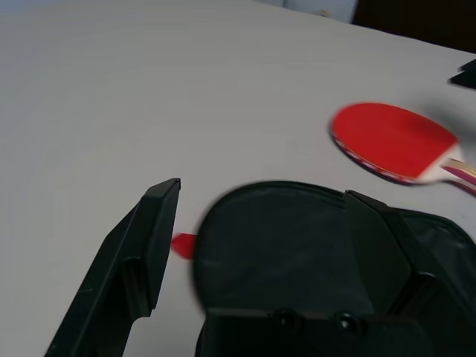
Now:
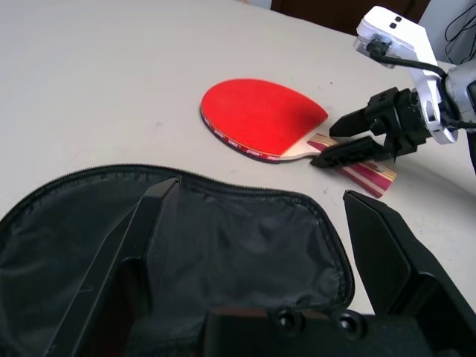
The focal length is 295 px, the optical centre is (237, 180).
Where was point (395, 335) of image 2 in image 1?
on the gripper
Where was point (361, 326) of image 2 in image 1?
on the gripper
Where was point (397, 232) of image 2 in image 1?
on the gripper
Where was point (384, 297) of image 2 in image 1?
on the gripper
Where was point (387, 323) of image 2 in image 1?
on the gripper
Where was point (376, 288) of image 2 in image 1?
on the gripper
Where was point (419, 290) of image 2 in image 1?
on the gripper
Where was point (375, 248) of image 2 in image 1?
on the gripper
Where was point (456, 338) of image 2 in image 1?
on the gripper
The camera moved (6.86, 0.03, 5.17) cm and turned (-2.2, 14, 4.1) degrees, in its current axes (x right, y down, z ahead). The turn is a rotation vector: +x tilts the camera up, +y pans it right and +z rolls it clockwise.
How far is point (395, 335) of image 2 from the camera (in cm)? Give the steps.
In image 1: it moves with the camera, so can't triangulate
Depth ≈ 5.8 cm
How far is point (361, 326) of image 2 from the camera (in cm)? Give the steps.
In image 1: it moves with the camera, so can't triangulate
Depth ≈ 6.0 cm
